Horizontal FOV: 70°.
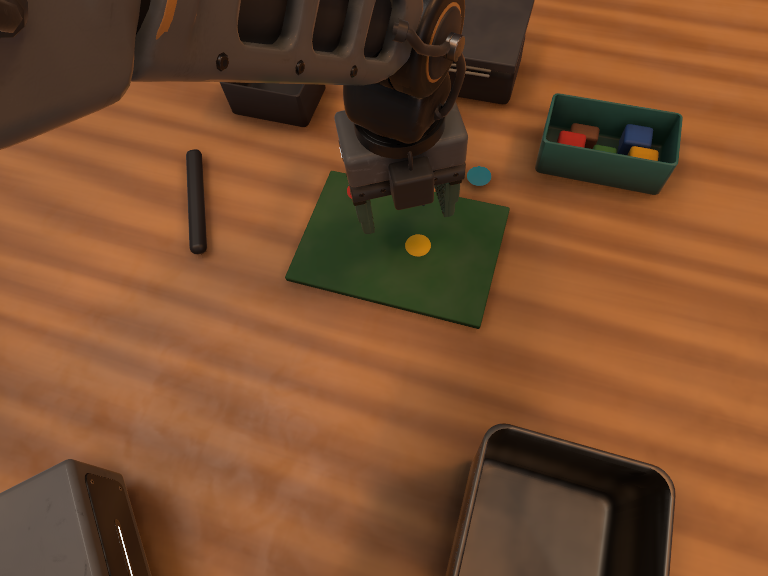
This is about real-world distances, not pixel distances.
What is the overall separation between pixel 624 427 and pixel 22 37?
19.17 inches

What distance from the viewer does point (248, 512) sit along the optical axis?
0.46m

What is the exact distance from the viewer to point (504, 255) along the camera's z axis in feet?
1.83

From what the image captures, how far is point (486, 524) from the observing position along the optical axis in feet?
1.45

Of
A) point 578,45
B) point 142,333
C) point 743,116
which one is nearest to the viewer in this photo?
point 142,333

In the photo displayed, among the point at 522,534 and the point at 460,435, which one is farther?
the point at 460,435

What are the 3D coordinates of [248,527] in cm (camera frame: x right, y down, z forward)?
(-11.3, 19.9, 45.9)

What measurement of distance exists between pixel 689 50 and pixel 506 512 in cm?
58.2

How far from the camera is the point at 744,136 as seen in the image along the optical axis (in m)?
0.60

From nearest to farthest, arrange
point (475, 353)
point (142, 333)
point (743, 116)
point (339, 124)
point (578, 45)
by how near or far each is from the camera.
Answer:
point (339, 124) < point (475, 353) < point (142, 333) < point (743, 116) < point (578, 45)

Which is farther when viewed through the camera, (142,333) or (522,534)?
(142,333)

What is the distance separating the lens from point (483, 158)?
2.013ft

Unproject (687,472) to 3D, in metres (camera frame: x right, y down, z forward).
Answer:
(0.250, 0.152, 0.455)

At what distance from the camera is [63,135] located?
67.3 cm

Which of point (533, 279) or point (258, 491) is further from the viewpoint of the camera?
point (533, 279)

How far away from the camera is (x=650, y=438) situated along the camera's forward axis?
0.47 metres

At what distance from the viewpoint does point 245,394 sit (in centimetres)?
51.1

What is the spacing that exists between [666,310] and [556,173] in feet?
0.59

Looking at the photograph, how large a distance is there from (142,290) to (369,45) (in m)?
0.39

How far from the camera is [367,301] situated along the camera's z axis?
0.55 metres

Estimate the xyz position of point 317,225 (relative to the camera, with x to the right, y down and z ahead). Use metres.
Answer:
(-0.070, -0.066, 0.579)

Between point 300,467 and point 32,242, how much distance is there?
1.297ft
